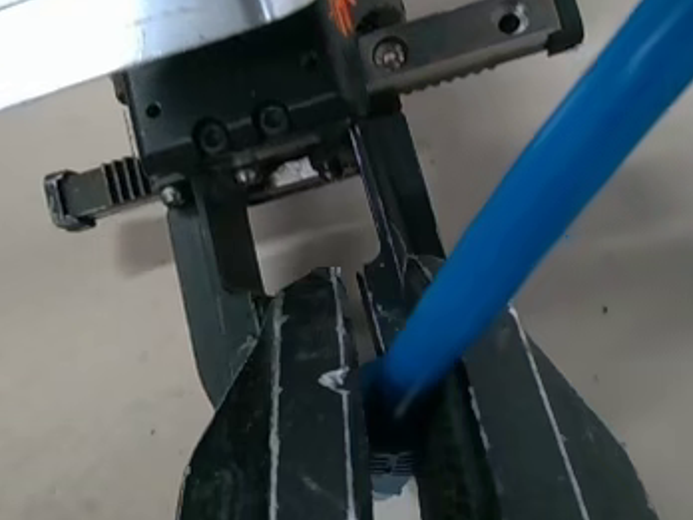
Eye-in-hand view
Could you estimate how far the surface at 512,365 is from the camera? ~0.072 metres.
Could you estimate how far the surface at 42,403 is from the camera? ~0.167 metres.
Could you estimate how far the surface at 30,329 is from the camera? ~0.175 metres.
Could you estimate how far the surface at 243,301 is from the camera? ~0.135 metres.
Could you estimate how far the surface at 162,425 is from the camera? ~0.161 metres.
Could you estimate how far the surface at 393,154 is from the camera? ~0.139 metres.
